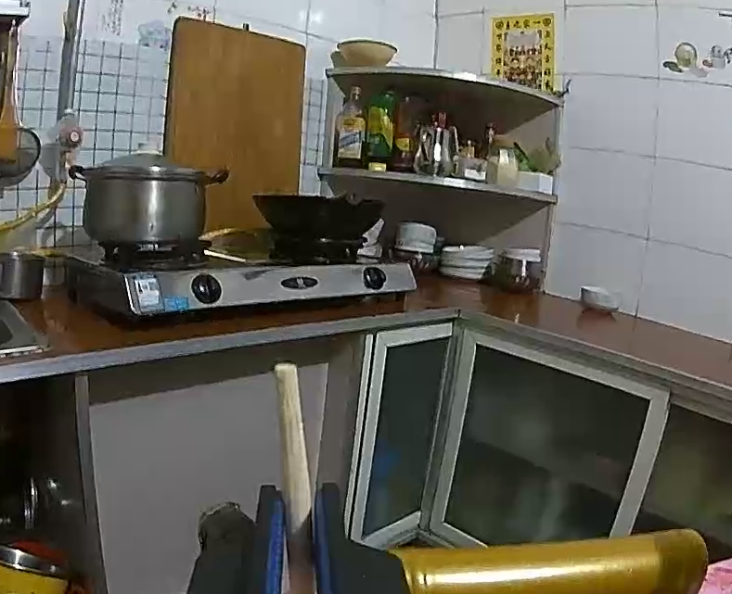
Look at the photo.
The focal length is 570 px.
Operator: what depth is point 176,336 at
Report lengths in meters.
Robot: about 0.854 meters
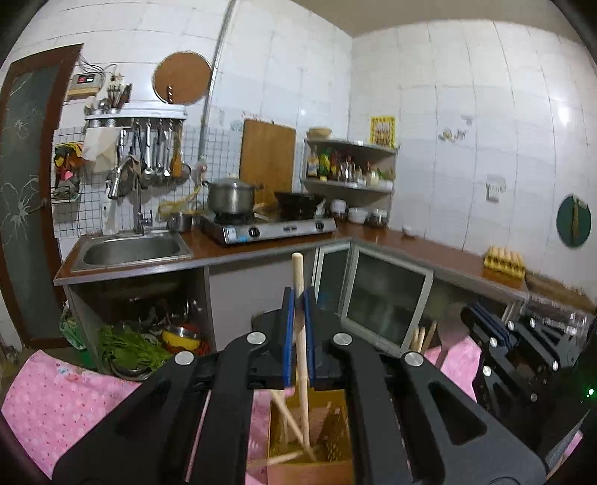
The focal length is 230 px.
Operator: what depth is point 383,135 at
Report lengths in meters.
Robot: about 1.714 meters
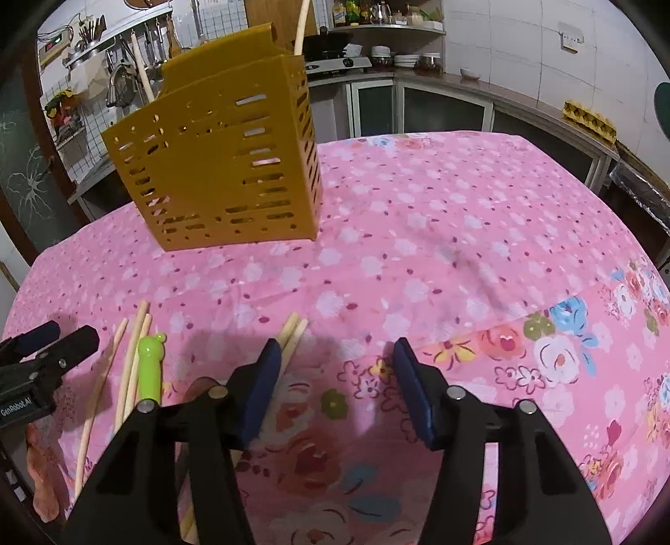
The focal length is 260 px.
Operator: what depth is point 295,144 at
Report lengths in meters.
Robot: about 0.137 meters
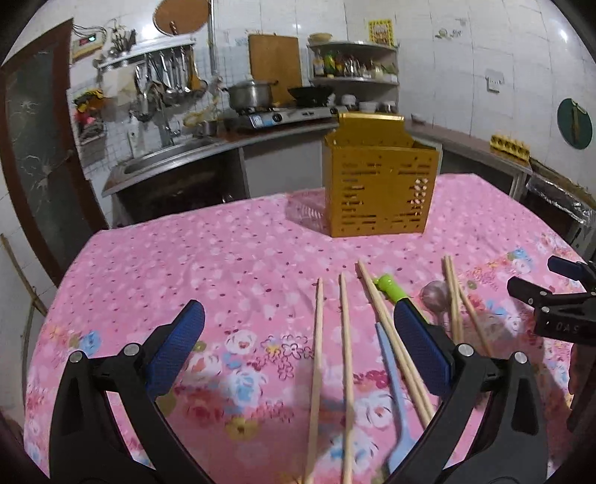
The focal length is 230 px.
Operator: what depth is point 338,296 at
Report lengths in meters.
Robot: about 0.237 meters
